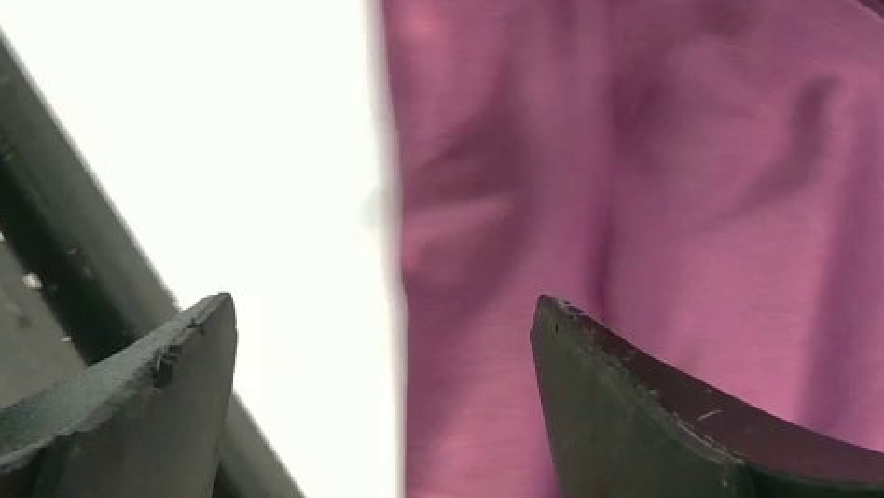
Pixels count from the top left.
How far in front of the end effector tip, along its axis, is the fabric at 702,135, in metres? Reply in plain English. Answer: Along where the gripper points, the separation between its tips and the fabric at 702,135 is 0.050 metres.
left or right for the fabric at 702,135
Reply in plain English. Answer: In the photo, the fabric at 702,135 is found to the right of the gripper.
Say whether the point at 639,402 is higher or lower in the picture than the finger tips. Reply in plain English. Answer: The point at 639,402 is lower in the picture.
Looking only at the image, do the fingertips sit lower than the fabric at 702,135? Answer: Yes.
